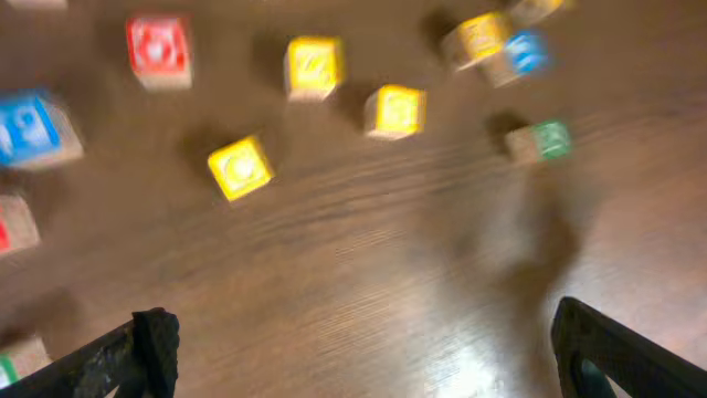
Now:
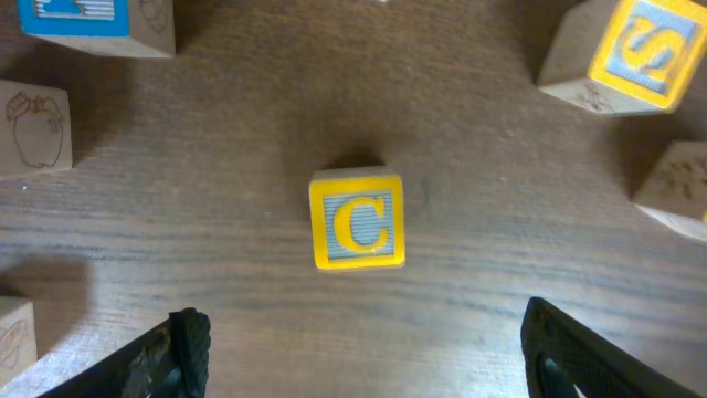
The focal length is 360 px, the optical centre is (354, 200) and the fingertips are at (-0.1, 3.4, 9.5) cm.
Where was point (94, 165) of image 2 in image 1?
[51, 227]
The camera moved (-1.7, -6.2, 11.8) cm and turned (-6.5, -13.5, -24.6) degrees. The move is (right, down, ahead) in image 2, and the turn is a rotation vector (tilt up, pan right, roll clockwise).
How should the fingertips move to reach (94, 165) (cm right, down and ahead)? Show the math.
Same point in image 1: (51, 227)
Lens distortion: small
With the camera's turn undone = (51, 227) rotated by (6.5, 13.5, 24.6) degrees = (190, 91)
Shift in x = 190 - 94 = 96 px
Pixels from centre = 190 - 354 = -164 px
Depth = (focal length · move right - pixels from centre · move ahead) / shift = (360 · (-1.7) - (-164) · 11.8) / 96 = (-612 - (-1935.2)) / 96 = 1323.2 / 96 = 13.8 cm
Right of the camera ≈ -10.1 cm
Down from the camera ≈ -1.4 cm
Offset = (right, down, depth) - fingertips = (-10.1, -1.4, 13.8) - (-0.1, 3.4, 9.5) = (-10.0, -4.8, 4.3) cm
Between the fingers? no
